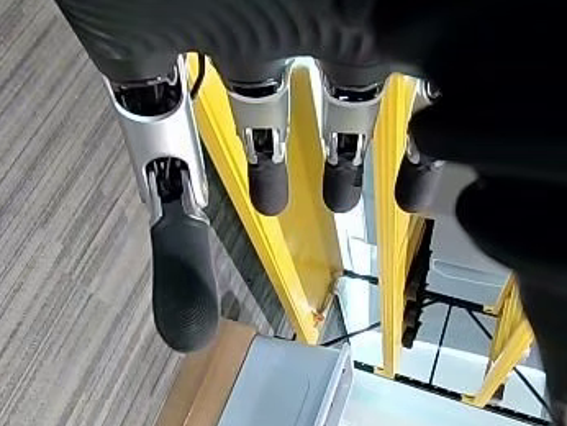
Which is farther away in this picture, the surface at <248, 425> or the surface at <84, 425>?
The surface at <248, 425>
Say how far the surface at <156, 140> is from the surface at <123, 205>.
~85.2 centimeters
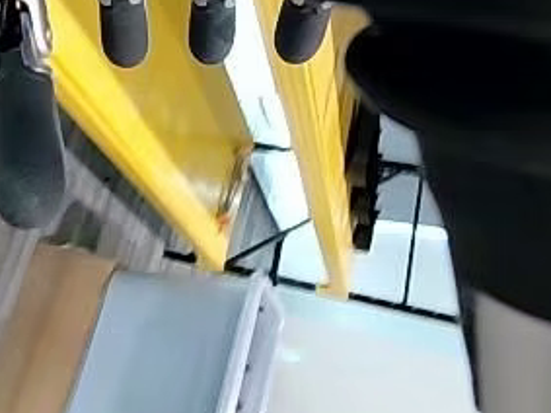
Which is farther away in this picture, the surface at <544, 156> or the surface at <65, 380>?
The surface at <65, 380>
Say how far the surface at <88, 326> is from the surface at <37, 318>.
~8.7 centimeters
